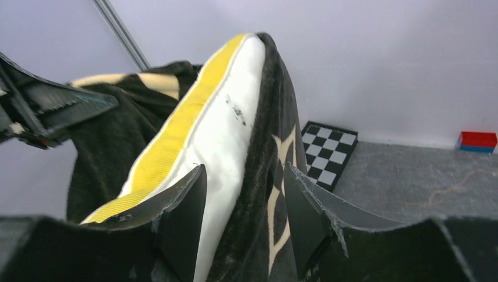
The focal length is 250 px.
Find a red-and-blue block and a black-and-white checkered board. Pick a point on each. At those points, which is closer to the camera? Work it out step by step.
Red-and-blue block: pixel (476, 141), depth ≈ 60.9 cm
Black-and-white checkered board: pixel (330, 150), depth ≈ 71.4 cm
Compare the depths: 60.9 < 71.4
Answer: red-and-blue block
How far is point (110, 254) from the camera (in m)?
0.050
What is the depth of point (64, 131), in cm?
27.9
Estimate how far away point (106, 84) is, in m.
0.314
